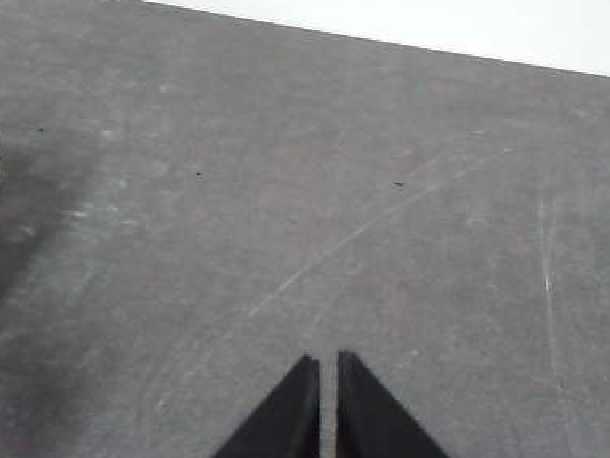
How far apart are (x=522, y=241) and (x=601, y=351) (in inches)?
3.67

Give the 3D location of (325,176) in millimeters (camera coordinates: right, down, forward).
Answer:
(13, -33, 455)

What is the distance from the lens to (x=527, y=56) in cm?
68.8

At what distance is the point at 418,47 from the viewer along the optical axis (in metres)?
0.696

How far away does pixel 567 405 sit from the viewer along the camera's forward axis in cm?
31.3

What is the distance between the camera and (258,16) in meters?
0.694

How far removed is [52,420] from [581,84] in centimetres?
59.2

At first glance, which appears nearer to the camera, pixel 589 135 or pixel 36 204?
pixel 36 204

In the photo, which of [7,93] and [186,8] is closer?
[7,93]

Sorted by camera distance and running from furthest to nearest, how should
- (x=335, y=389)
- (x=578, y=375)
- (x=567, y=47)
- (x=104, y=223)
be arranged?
1. (x=567, y=47)
2. (x=104, y=223)
3. (x=578, y=375)
4. (x=335, y=389)

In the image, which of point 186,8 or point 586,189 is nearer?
point 586,189

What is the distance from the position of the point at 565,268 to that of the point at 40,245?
11.00 inches

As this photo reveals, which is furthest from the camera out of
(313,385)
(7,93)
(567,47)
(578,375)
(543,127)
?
(567,47)

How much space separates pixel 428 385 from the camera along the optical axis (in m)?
0.312

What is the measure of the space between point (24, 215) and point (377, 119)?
0.271 meters

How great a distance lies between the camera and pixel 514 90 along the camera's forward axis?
64.2 cm

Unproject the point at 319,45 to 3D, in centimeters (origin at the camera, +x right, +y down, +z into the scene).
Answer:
(1.3, -17.1, 66.6)

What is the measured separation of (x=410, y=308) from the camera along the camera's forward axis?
35.4 cm

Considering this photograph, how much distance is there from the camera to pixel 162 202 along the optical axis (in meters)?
0.402

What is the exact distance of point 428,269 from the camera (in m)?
0.384

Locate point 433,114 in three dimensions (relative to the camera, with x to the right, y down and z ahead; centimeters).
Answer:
(10.1, -9.1, 56.5)

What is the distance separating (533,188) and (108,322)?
0.299m
